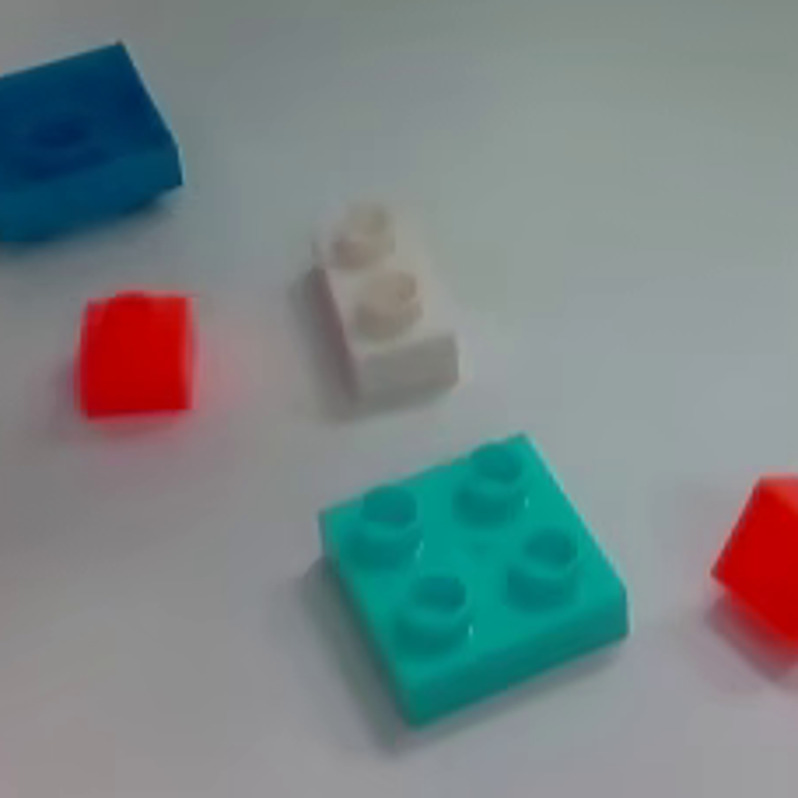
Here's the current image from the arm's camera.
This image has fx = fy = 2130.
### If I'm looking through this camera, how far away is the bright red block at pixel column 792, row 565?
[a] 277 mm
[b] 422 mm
[a]

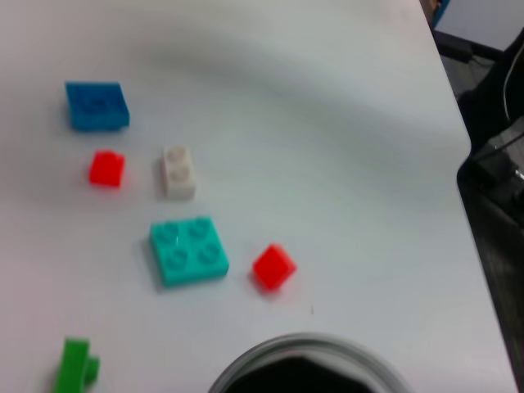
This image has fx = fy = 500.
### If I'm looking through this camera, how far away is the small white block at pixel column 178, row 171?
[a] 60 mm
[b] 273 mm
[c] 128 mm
[b]

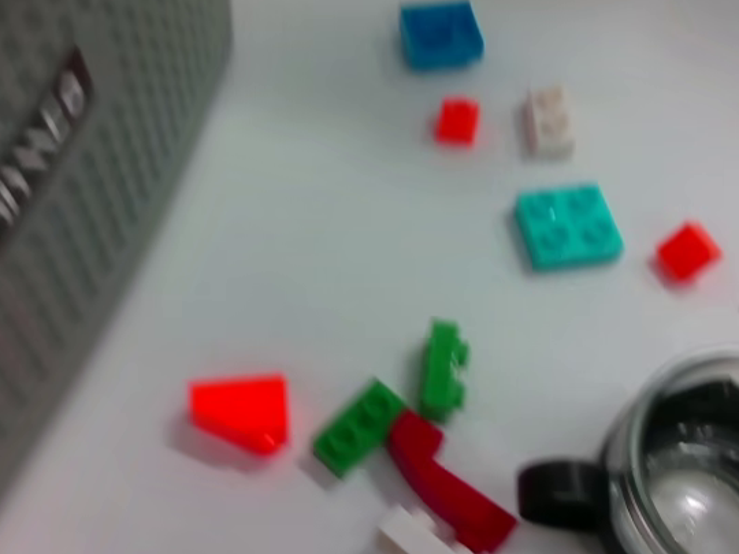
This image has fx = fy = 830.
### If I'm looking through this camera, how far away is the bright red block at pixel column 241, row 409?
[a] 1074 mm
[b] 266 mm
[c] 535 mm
[b]

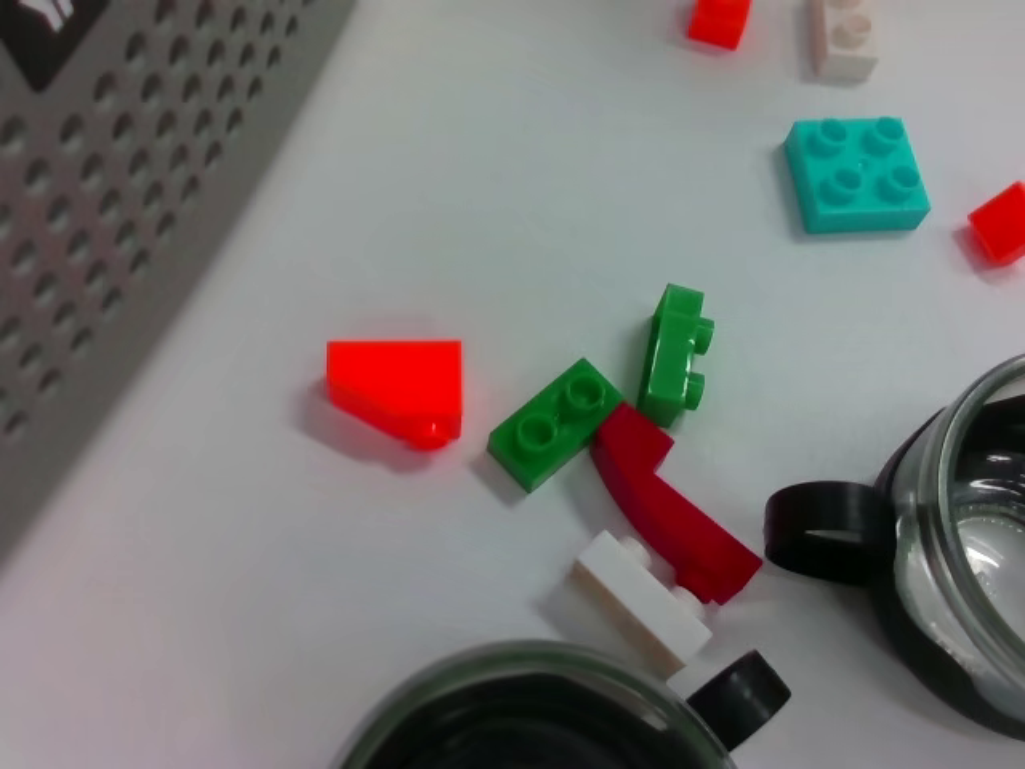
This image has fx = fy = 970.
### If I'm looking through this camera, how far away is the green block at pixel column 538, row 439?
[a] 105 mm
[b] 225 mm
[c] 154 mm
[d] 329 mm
[b]

